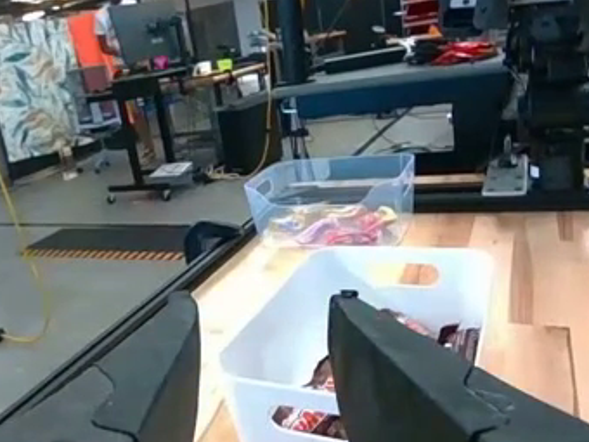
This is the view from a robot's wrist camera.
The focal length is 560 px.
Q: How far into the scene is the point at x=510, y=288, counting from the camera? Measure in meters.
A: 0.540
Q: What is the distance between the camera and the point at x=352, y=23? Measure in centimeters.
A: 532.6
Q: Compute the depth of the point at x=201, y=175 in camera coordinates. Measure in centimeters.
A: 450.5
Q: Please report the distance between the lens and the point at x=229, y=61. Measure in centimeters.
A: 476.8
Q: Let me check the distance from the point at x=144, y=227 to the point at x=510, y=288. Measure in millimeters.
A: 3413
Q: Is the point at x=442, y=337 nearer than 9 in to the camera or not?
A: No.
